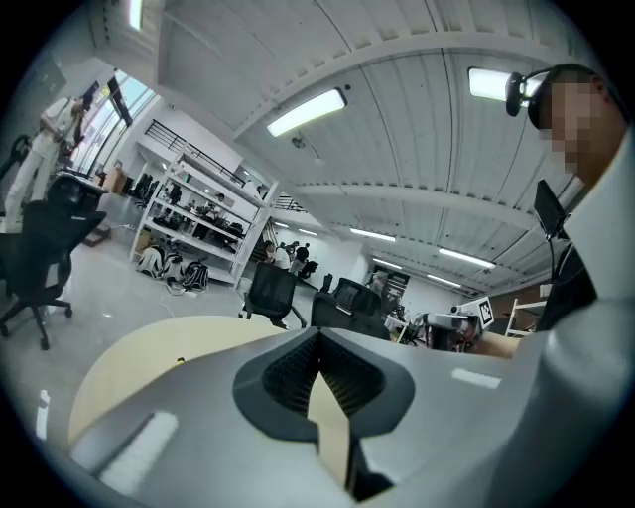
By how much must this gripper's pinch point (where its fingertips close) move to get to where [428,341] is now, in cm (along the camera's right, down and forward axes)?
(26.4, 16.4, 17.6)

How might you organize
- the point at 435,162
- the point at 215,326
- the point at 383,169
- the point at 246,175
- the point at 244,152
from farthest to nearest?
the point at 246,175 > the point at 244,152 > the point at 383,169 > the point at 435,162 > the point at 215,326

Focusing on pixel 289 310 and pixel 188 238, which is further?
pixel 188 238

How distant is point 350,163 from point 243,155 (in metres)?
2.23

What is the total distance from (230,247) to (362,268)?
5.18 metres

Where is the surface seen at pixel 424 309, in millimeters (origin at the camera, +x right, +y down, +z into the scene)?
(3735, 1955, 4393)

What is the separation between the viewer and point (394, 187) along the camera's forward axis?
2.20 metres

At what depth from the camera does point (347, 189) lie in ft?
8.96

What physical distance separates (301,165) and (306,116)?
1.61 metres

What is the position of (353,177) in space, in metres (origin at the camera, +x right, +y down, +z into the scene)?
(0.668, -1.378, 2.505)

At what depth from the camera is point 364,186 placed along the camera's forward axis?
2536 millimetres

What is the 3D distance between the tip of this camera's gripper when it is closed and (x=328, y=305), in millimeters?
834

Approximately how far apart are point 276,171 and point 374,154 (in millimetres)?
2374

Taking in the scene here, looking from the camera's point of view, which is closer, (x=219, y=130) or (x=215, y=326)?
(x=215, y=326)

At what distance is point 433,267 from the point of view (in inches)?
166.70

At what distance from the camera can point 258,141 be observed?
96.71 inches

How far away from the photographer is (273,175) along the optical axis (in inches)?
127.83

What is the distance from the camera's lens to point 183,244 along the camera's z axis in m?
2.44

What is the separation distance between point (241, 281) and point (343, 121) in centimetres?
331.9

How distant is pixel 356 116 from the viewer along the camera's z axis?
1353 mm

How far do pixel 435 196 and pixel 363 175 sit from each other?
47.01 inches

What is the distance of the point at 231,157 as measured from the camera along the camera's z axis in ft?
22.06

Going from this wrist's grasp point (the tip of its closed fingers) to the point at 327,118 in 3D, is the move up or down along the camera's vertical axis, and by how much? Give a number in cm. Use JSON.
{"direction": "up", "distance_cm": 177.8}

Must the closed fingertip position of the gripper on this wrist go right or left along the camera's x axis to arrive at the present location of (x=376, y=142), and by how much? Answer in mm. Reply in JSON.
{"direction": "right", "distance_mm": 759}

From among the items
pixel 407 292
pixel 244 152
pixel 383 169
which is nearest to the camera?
pixel 383 169

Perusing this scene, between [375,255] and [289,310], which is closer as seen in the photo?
[289,310]

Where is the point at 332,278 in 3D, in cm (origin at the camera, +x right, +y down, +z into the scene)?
(55.5, 87.5, 510.7)
